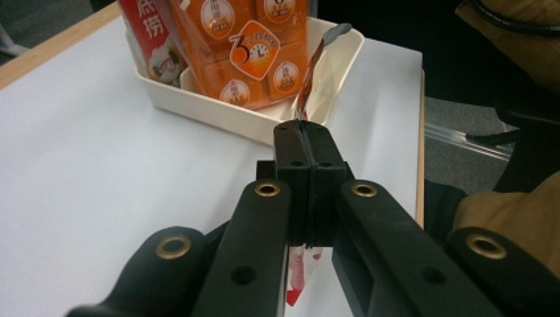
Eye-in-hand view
Q1. What's the z-distance of pixel (66, 165) from the camera?
A1. 29.0 centimeters

Q2. pixel (428, 106) vs pixel (418, 156), which is further away
A2. pixel (428, 106)

Q3. Could you estimate how far pixel (35, 126) is from the camera?
A3. 31.9 centimeters

